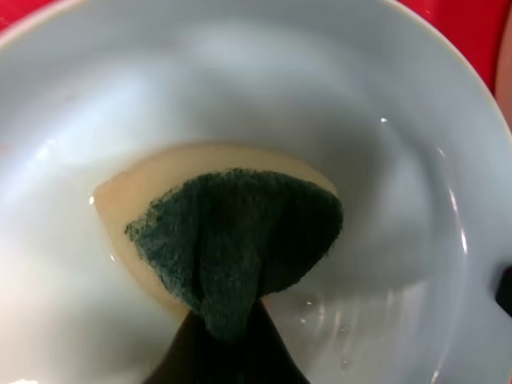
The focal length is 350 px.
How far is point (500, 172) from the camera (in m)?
0.114
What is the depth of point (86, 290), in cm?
8.8
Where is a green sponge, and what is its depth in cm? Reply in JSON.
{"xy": [237, 230], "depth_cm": 8.0}
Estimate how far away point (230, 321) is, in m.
0.077
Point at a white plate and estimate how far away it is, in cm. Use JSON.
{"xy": [325, 80], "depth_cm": 9.6}
